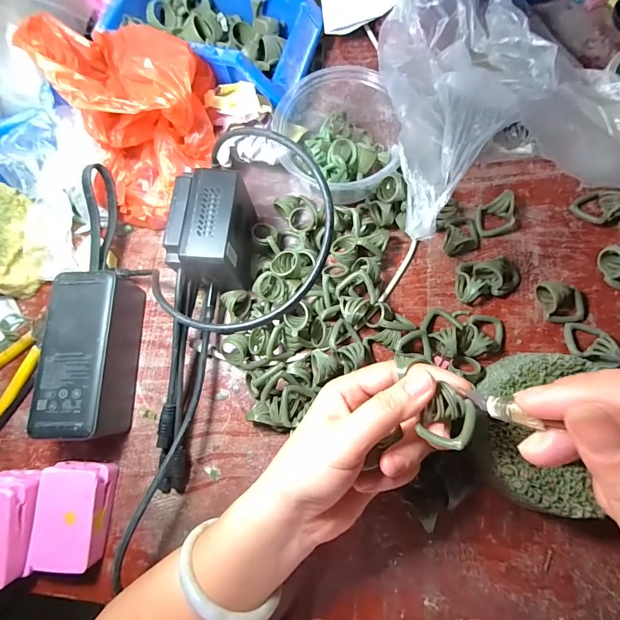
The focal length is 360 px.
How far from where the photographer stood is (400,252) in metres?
0.324

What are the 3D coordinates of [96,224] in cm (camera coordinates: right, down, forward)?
(-18.6, -7.5, 31.5)

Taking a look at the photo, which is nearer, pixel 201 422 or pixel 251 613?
pixel 251 613

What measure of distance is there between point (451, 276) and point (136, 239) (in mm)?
298

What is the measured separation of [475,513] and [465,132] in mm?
268

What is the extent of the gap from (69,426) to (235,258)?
17.1 cm

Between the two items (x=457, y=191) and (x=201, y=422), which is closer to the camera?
(x=201, y=422)

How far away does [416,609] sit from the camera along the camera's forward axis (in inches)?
10.08

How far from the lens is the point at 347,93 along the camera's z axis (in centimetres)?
31.8

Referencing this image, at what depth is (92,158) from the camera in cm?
33.8

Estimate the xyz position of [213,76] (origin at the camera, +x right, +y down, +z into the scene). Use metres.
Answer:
(-0.085, -0.206, 0.318)

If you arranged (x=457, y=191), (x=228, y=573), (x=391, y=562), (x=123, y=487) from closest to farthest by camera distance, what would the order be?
1. (x=228, y=573)
2. (x=391, y=562)
3. (x=123, y=487)
4. (x=457, y=191)

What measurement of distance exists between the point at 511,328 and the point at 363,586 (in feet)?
0.748

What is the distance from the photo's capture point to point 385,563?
265mm

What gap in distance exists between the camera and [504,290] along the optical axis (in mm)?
299

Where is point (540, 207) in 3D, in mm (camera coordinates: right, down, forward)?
(205, -91, 320)

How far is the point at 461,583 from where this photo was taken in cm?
25.8

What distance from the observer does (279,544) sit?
21.4 centimetres

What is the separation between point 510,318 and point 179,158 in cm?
31.5

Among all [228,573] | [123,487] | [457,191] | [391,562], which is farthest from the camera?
[457,191]

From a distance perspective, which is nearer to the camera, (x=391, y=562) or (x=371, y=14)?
(x=391, y=562)

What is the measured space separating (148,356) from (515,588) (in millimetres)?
336

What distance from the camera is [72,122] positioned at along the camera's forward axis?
31.7cm
